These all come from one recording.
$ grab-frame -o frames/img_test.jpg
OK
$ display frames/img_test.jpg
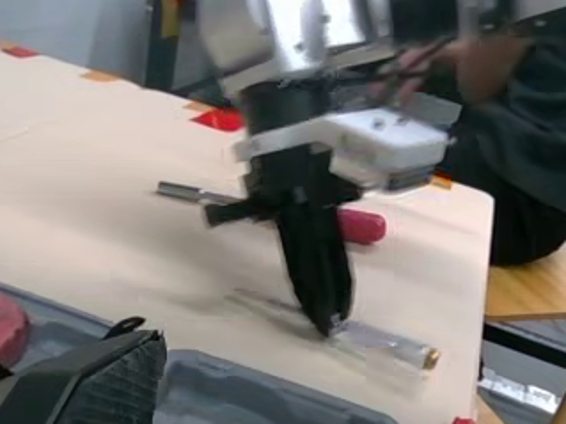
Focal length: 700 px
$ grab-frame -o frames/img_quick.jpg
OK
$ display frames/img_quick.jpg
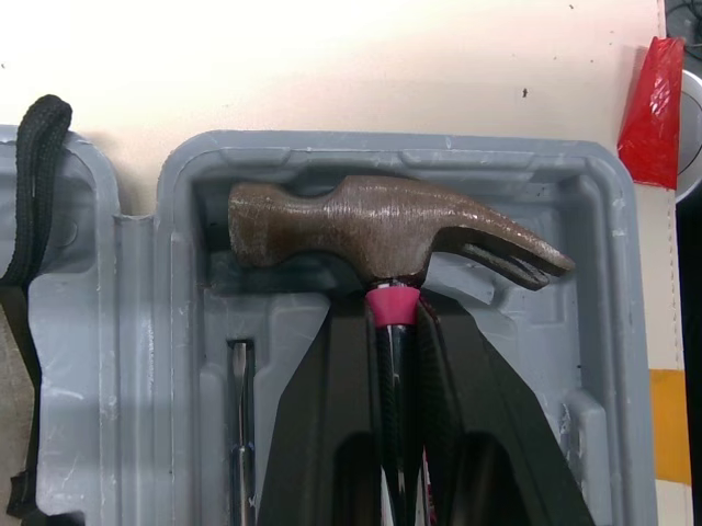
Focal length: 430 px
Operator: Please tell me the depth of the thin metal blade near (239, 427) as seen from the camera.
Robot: 0.103 m
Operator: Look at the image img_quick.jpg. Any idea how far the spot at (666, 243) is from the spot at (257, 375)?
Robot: 0.137 m
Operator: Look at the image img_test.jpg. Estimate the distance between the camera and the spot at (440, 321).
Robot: 0.449 m
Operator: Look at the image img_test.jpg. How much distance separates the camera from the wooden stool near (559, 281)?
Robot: 1.056 m
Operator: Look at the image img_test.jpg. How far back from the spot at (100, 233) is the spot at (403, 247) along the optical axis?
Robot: 0.077 m
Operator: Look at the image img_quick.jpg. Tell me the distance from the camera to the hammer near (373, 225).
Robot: 0.091 m
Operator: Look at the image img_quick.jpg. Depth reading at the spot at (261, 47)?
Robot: 0.123 m
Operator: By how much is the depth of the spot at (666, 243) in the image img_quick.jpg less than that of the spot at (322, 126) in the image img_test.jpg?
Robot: 0.215 m
